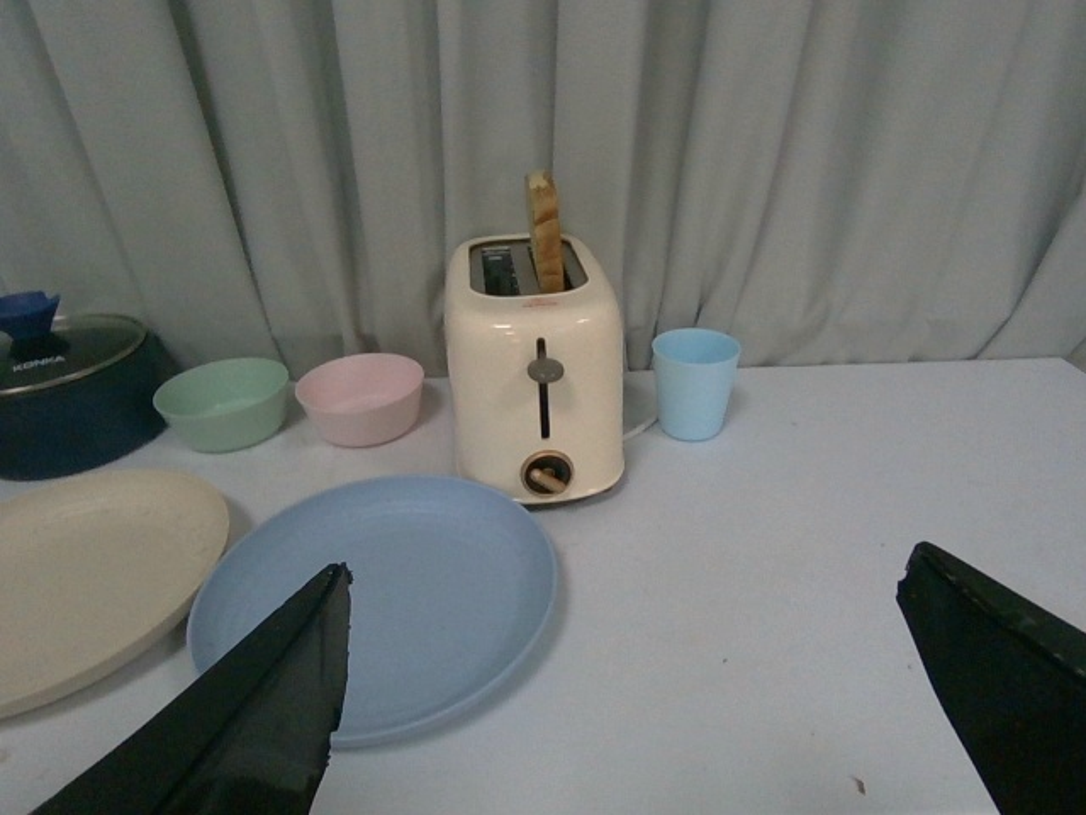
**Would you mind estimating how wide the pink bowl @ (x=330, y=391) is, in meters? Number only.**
0.12

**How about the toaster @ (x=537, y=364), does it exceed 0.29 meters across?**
nope

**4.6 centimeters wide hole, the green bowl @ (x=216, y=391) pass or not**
nope

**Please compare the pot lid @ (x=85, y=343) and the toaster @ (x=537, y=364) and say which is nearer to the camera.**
toaster

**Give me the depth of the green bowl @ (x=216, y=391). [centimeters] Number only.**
67

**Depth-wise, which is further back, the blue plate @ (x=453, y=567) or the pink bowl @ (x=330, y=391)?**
pink bowl

